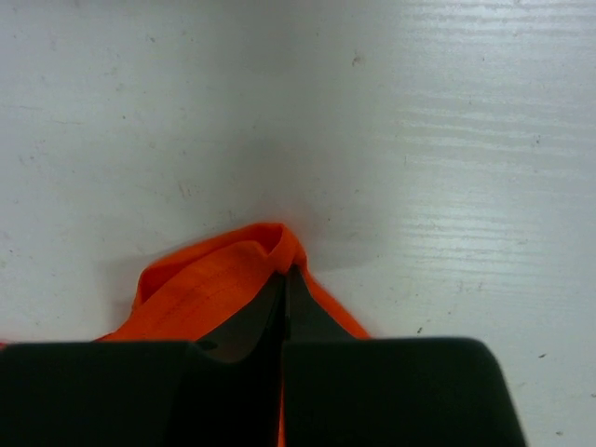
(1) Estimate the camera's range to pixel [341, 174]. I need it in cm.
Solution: Roughly 12.6 cm.
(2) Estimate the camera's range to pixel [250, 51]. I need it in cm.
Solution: Roughly 11.1 cm.
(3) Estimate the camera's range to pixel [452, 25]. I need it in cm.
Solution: Roughly 9.9 cm.
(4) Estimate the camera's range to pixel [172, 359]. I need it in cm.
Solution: Roughly 3.3 cm.
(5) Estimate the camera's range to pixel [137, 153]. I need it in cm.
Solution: Roughly 13.3 cm.
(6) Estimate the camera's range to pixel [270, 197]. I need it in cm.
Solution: Roughly 13.5 cm.
